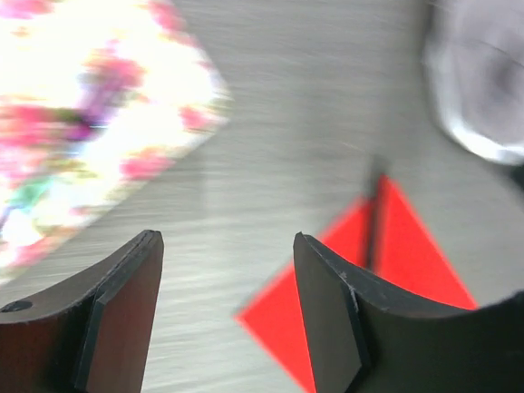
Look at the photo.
[request] Give the horizontal offset in the image from the fingertips to the floral tray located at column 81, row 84.
[reply] Roughly 11.5 cm to the left.
[request] How far does the arm still need to advance before the fingertips are even with the floral tray?
[reply] Approximately 16.0 cm.
